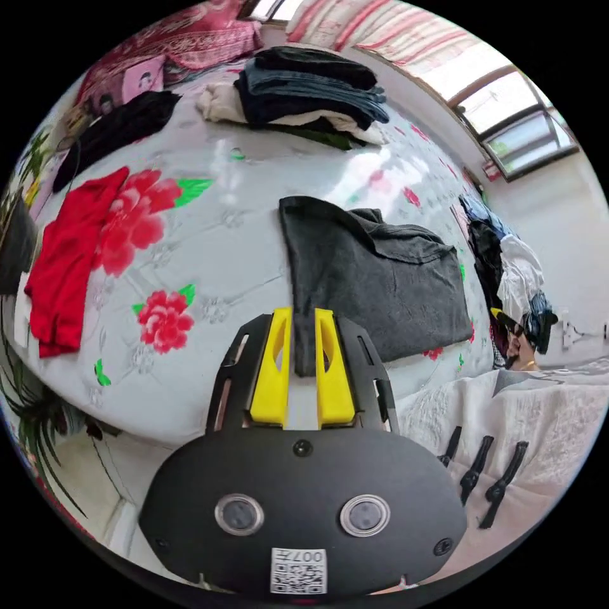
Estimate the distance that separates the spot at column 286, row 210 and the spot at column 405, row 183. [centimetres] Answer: 50.5 cm
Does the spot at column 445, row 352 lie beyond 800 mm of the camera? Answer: no
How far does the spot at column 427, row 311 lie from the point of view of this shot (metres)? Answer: 0.378 m
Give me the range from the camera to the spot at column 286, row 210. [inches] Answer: 11.1 in
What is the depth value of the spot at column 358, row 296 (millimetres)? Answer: 305 mm
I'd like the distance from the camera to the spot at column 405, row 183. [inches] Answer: 18.6 in
